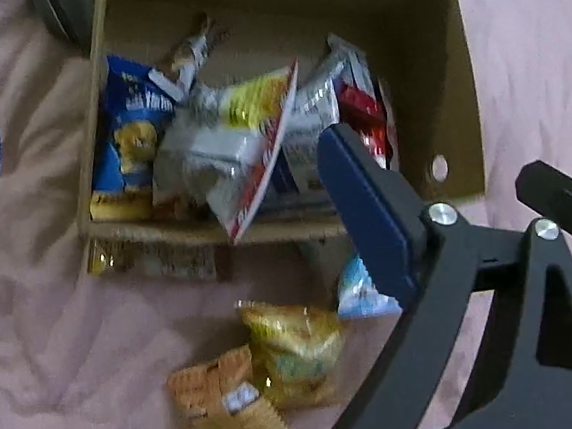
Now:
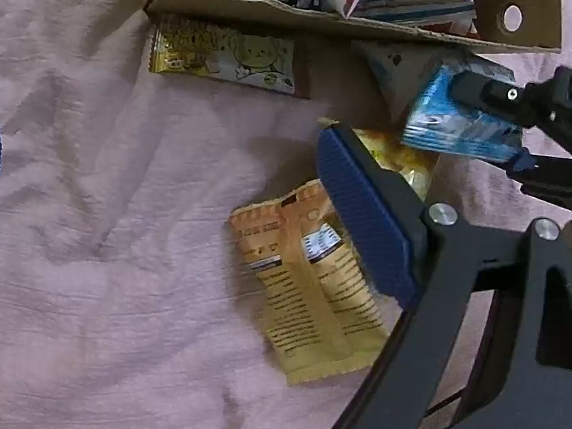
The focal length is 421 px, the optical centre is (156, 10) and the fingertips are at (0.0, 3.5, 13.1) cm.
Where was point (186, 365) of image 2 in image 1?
out of view
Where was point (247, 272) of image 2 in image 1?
[183, 421]
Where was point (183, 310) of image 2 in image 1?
out of view
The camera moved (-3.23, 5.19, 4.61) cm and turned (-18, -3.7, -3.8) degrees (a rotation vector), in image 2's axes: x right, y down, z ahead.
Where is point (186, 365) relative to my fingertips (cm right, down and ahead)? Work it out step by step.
Match in image 1: out of view, so can't triangulate
Depth ≈ 15.1 cm
Right of the camera ≈ 1.5 cm
Down from the camera ≈ 17.4 cm
From the fingertips = (right, down, depth) - fingertips = (1.5, 17.4, 15.1) - (0.0, 3.5, 13.1) = (1.5, 13.9, 2.0) cm
Is that point where the fingertips would close? no
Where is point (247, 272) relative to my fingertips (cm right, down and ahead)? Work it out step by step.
Match in image 1: (183, 421)
Lens distortion: too large to triangulate
Depth ≈ 18.1 cm
Right of the camera ≈ 4.6 cm
Down from the camera ≈ 13.4 cm
From the fingertips = (right, down, depth) - fingertips = (4.6, 13.4, 18.1) - (0.0, 3.5, 13.1) = (4.6, 9.9, 5.0) cm
Is that point where the fingertips would close? no
